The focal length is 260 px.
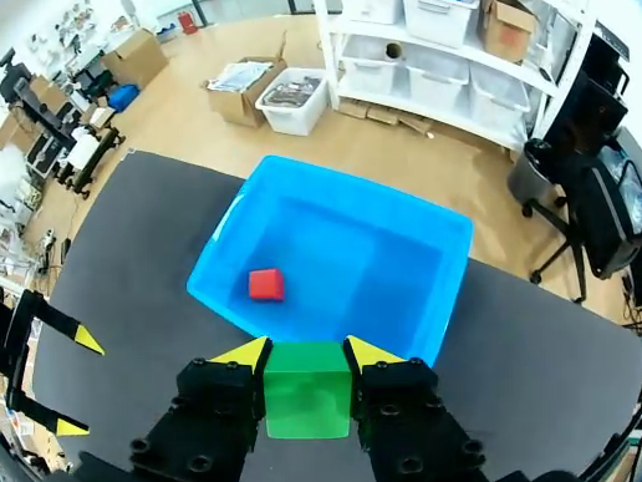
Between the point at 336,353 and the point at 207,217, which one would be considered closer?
the point at 336,353

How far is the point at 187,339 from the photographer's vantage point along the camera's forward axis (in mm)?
271

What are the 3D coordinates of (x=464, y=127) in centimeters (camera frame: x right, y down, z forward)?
(71.1, -56.2, 107.6)

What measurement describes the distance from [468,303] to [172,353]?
0.349 meters

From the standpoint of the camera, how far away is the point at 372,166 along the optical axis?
121.9 cm

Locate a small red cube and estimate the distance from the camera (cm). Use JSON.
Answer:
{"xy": [265, 283], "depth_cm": 25.5}

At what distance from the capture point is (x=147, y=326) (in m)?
0.282

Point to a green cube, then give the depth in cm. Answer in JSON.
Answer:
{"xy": [306, 406], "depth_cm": 8.6}

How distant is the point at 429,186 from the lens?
1.128 meters

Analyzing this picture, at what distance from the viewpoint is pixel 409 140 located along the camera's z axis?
1.248 metres

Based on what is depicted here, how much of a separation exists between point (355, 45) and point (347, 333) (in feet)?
4.472

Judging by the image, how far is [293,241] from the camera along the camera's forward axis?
0.300 metres

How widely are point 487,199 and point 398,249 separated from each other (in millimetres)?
1062

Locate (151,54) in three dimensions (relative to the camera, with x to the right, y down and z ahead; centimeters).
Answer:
(-187.4, -209.0, 189.9)

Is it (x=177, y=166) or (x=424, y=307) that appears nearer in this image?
(x=424, y=307)

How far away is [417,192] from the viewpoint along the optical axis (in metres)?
1.127

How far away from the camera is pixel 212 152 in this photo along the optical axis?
4.647 ft

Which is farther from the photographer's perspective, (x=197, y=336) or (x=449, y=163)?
(x=449, y=163)

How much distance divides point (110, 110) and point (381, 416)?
3.314 m
